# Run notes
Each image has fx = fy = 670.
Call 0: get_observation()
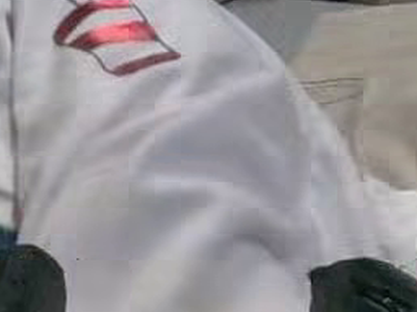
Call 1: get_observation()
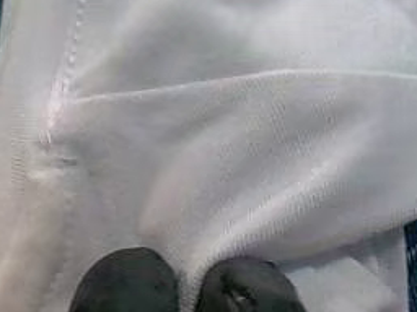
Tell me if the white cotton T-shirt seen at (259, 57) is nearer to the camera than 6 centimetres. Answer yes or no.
No.
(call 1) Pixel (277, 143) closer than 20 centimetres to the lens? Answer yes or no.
Yes.
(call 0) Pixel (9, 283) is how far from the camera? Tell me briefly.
In camera coordinates, pixel (9, 283) has a depth of 8.3 centimetres.
